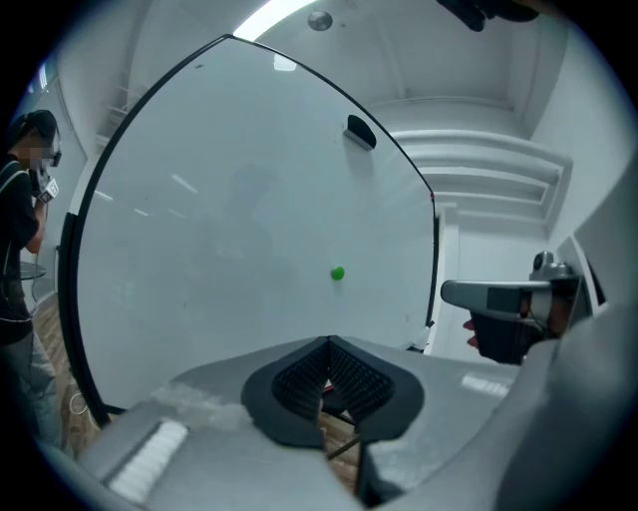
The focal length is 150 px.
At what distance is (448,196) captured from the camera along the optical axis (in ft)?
3.013

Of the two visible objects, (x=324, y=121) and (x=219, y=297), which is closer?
(x=219, y=297)

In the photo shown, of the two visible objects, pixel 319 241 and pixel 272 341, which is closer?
pixel 272 341

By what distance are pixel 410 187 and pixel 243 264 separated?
679 millimetres

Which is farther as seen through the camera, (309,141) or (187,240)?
(309,141)

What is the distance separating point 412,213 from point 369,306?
0.433 metres

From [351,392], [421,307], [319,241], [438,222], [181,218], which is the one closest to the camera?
[351,392]

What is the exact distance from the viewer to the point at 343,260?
12.90 inches

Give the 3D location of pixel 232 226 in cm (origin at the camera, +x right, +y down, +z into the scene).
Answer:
(-12.8, -4.7, 20.1)

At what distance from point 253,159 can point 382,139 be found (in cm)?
48.6

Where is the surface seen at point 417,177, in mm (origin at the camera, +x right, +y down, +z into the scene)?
(476, -397, 616)

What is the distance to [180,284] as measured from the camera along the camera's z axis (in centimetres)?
15.9

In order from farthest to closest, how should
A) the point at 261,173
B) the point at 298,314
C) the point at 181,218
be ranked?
the point at 298,314 > the point at 261,173 > the point at 181,218

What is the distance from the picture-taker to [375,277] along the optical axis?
1.303 feet

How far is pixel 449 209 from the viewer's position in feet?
3.031

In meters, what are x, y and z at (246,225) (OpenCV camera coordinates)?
(-0.112, -0.050, 0.213)

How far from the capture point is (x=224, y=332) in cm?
19.1

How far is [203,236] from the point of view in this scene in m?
0.178

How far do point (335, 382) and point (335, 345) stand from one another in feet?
0.097

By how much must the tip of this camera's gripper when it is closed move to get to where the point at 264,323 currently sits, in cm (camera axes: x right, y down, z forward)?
(-9.9, 5.5, 11.8)

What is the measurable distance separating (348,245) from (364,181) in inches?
7.46

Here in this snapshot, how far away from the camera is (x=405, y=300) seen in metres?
0.520

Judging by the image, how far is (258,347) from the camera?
8.65 inches

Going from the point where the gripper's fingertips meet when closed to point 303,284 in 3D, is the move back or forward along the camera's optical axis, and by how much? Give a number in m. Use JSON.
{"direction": "forward", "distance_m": 0.161}

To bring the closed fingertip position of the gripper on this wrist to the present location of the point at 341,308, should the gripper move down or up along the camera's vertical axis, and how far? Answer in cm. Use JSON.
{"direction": "down", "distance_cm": 6.1}

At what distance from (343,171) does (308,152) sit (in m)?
0.097

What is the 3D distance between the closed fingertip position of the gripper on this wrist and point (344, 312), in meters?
0.237
